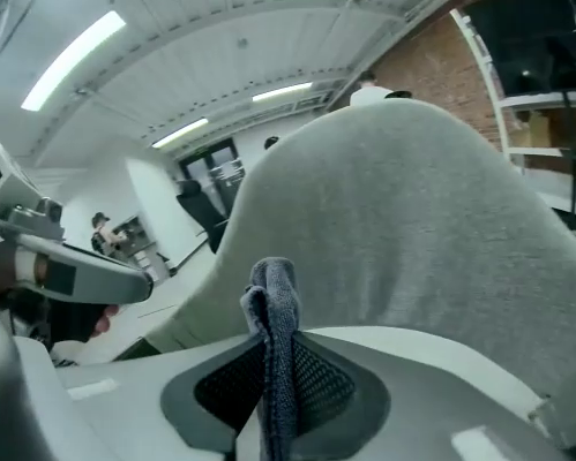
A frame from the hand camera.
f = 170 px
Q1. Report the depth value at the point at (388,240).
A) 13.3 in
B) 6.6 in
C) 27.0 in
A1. B

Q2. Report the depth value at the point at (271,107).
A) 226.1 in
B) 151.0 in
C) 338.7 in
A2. B

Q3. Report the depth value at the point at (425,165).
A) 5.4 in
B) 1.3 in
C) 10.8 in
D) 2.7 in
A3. A

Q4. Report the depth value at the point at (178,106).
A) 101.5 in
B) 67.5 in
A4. A

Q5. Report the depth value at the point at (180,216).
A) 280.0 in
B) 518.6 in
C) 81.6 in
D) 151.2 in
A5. D

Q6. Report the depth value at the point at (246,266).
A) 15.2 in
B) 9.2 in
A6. B

